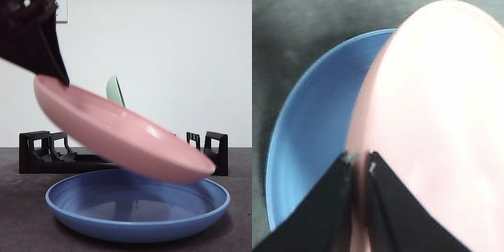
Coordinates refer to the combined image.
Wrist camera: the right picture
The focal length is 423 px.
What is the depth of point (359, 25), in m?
0.32
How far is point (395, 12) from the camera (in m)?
0.33
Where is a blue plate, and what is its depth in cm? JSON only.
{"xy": [311, 139], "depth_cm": 26.5}
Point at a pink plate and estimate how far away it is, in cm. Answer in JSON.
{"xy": [465, 139], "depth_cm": 18.8}
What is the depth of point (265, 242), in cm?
7.9
